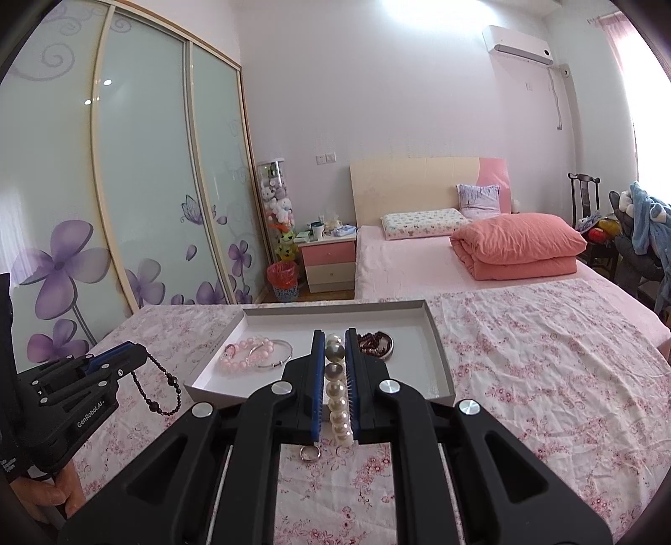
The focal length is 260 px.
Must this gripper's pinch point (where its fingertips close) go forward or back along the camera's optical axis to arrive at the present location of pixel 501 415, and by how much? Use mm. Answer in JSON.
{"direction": "forward", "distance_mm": 74}

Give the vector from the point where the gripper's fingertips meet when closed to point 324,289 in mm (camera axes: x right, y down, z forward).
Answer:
(-88, 107, 2069)

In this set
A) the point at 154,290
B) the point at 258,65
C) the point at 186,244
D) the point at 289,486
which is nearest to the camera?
the point at 289,486

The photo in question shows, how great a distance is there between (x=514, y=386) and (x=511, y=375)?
0.019 metres

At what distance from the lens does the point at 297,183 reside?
224.8cm

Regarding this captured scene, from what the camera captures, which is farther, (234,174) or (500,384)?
(234,174)

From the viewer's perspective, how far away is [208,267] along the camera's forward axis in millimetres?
1539

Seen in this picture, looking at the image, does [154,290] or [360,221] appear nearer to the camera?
[154,290]

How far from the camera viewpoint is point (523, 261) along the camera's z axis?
97.2cm

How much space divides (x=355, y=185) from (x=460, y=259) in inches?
45.96

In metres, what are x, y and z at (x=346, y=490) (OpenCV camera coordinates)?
(0.010, 0.195, 0.170)

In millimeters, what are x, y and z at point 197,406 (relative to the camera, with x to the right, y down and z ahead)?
(-43, 42, 65)

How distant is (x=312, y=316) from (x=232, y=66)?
8.219ft

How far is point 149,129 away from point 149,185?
32.3 centimetres

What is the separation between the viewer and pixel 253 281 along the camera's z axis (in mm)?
2126

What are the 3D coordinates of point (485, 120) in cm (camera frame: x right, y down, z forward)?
(139.9, -141.9, 180.7)

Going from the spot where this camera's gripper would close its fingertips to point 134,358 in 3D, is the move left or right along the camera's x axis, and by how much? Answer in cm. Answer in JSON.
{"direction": "left", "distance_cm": 16.6}

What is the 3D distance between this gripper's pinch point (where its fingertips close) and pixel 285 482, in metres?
0.177

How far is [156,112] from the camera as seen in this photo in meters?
0.973

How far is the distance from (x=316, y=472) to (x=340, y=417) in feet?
0.448

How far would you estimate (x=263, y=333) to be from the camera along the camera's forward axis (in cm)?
43.0

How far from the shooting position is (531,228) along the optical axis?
99.7cm

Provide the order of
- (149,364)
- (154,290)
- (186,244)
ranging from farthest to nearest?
(186,244) > (154,290) > (149,364)

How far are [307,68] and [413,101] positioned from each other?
101.3cm

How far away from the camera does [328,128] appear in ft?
6.664

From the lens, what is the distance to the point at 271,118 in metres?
2.027

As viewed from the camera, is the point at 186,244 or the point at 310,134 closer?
the point at 186,244
